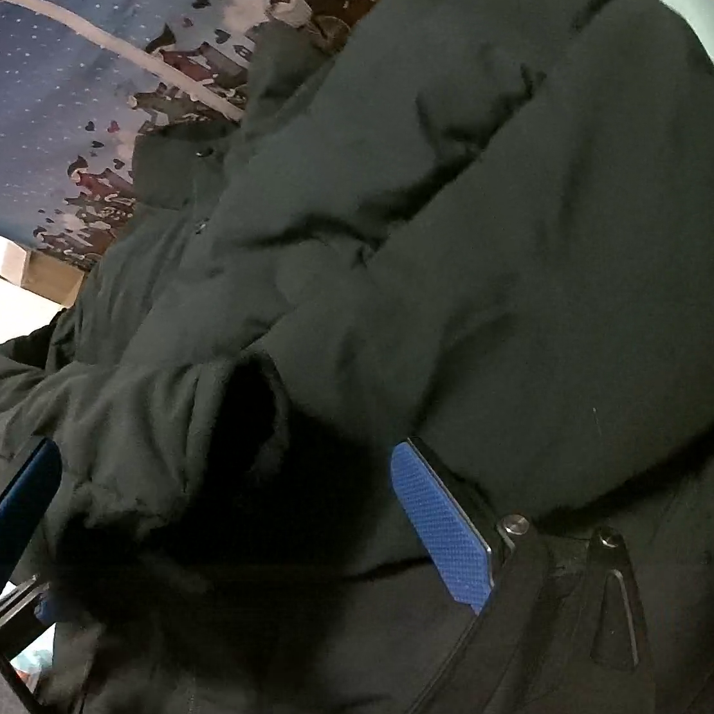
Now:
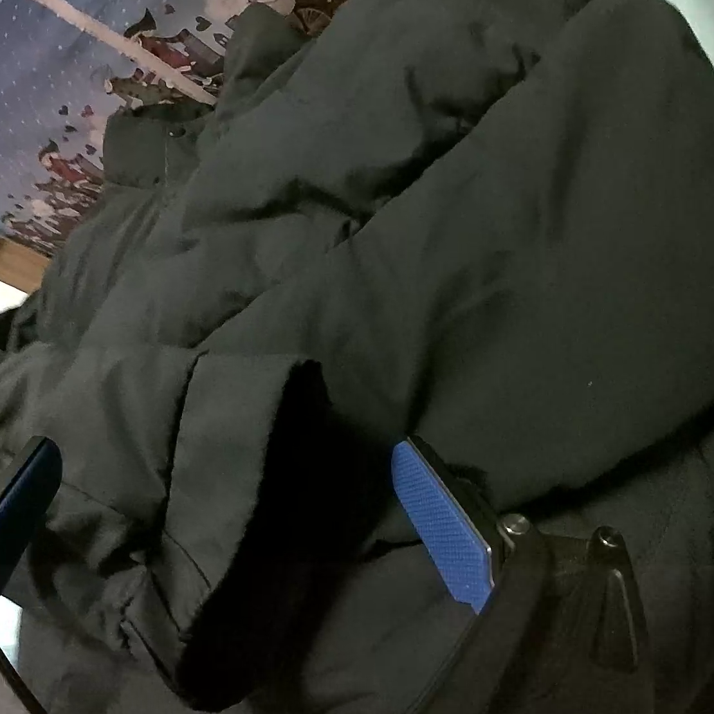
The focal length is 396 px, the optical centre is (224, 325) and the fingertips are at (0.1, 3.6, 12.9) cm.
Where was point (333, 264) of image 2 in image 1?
[347, 289]
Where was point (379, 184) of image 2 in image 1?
[390, 210]
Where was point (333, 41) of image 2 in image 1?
[348, 69]
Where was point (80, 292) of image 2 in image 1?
[116, 311]
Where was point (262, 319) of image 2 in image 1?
[280, 341]
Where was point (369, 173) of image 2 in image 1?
[381, 198]
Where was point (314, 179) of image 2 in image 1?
[330, 206]
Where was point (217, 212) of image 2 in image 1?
[241, 240]
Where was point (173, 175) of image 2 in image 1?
[202, 196]
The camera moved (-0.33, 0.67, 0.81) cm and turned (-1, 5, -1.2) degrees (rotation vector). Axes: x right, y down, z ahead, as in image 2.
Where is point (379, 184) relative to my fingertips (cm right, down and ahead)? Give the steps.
Same point in image 1: (390, 210)
Lens distortion: too large to triangulate
Depth ~ 11.4 cm
Right of the camera ~ 4.9 cm
Down from the camera ~ -4.5 cm
Offset = (right, down, depth) - fingertips = (4.9, -4.5, 11.4) - (0.1, 3.6, 12.9) = (4.8, -8.1, -1.5) cm
Between the fingers? no
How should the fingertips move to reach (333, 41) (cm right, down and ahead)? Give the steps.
Same point in image 1: (348, 69)
Lens distortion: too large to triangulate
Depth ~ 13.0 cm
Right of the camera ~ 4.6 cm
Down from the camera ~ -12.0 cm
Offset = (right, down, depth) - fingertips = (4.6, -12.0, 13.0) - (0.1, 3.6, 12.9) = (4.5, -15.6, 0.1) cm
Between the fingers? no
